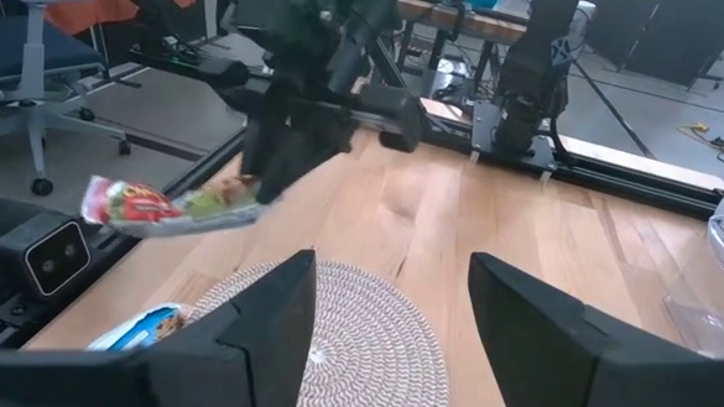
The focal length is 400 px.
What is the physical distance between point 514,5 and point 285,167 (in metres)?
1.975

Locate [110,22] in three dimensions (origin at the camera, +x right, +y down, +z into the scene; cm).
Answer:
(-159.2, -114.5, 253.4)

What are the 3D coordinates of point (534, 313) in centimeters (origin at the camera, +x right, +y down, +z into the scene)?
(3.2, 2.1, 7.5)

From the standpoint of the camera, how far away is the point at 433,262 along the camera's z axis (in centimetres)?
40.6

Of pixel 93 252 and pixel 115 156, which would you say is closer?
pixel 93 252

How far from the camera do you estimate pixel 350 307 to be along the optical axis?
0.332 metres

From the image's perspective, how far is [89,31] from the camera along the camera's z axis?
94.09 inches

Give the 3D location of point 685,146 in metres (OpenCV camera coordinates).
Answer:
(2.605, -0.459, 3.238)

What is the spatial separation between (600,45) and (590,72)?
55.0 centimetres

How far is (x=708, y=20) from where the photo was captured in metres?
4.262

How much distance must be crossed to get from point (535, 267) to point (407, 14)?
5.280ft

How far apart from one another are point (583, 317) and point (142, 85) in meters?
2.960

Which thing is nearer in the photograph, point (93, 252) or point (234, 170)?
point (93, 252)

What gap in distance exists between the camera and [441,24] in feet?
5.745

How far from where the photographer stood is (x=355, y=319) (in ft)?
1.057

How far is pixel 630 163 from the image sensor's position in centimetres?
66.2

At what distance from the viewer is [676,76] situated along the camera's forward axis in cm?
458.3

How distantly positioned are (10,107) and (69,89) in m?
0.249

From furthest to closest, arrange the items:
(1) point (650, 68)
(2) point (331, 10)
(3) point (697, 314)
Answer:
1. (1) point (650, 68)
2. (3) point (697, 314)
3. (2) point (331, 10)

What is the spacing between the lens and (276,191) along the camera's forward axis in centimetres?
28.7

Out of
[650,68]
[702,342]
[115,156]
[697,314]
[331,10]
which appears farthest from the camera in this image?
[650,68]

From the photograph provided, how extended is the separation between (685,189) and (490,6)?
1.536 meters

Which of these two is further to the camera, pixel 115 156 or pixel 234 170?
pixel 115 156
